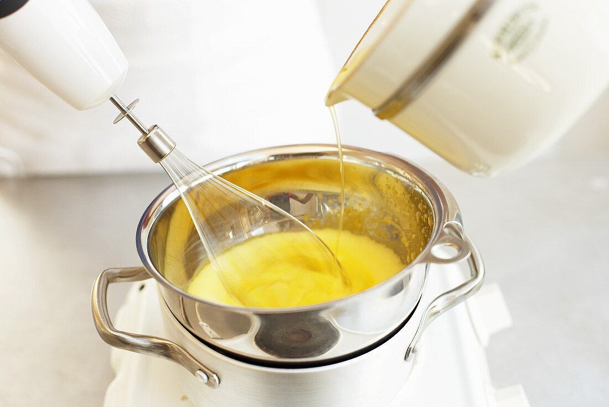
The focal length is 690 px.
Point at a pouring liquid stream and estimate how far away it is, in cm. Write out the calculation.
Position in the image: (342, 177)
Opposite edges: (333, 105), (337, 254)
Span in the image = √((337 − 333)² + (254 − 105)²) = 149 px
Real span ≈ 10.8 cm
Distance = focal length × real span ÷ span in the image = 690 × 10.8 ÷ 149 = 50.0 cm
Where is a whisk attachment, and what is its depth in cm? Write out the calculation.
Position in the image: (237, 226)
Opposite edges: (111, 100), (345, 294)
Span in the image = √((345 − 111)² + (294 − 100)²) = 304 px
Real span ≈ 22.5 cm
Distance = focal length × real span ÷ span in the image = 690 × 22.5 ÷ 304 = 51.1 cm
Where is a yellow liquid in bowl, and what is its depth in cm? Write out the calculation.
Position in the image: (296, 273)
Opposite edges: (188, 285), (400, 260)
Span in the image = √((400 − 188)² + (285 − 260)²) = 213 px
Real span ≈ 15.9 cm
Distance = focal length × real span ÷ span in the image = 690 × 15.9 ÷ 213 = 51.5 cm
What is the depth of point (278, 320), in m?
0.36
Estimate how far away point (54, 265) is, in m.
0.69
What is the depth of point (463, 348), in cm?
47.6
